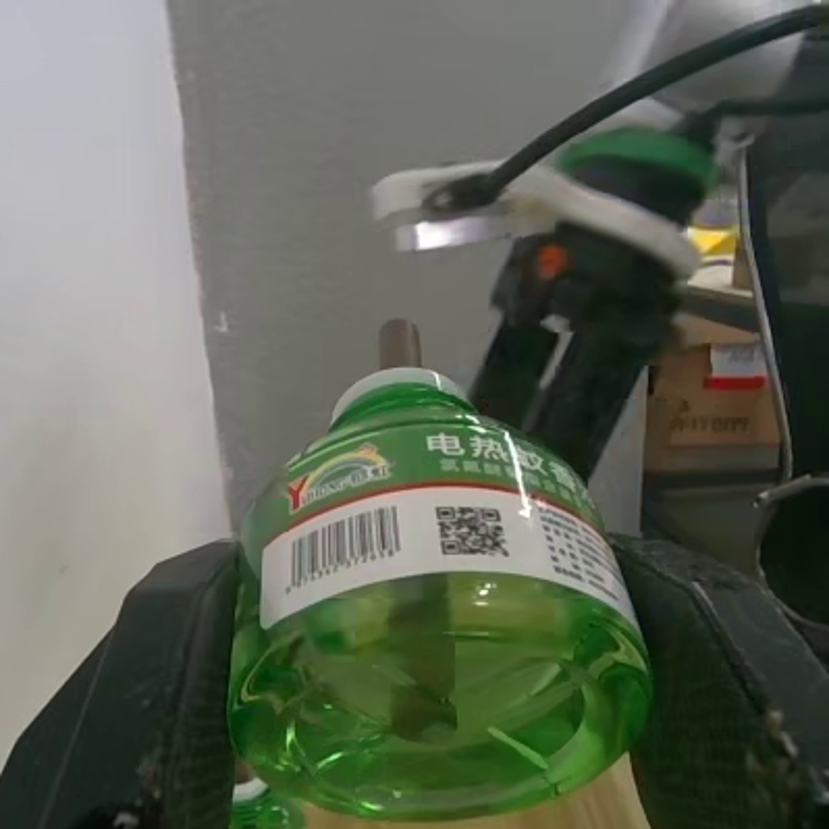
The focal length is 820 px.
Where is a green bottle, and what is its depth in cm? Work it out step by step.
Position in the image: (441, 653)
Opposite edges: (242, 594), (626, 594)
Apparent size = 626 - 242 = 384 px
Actual size ≈ 3.7 cm
Depth = focal length · actual size / apparent size = 820 · 3.7 / 384 = 7.9 cm
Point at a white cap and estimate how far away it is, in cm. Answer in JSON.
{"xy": [399, 375], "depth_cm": 11.4}
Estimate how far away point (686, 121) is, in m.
0.23
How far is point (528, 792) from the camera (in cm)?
8.8
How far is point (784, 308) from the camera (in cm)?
91.4
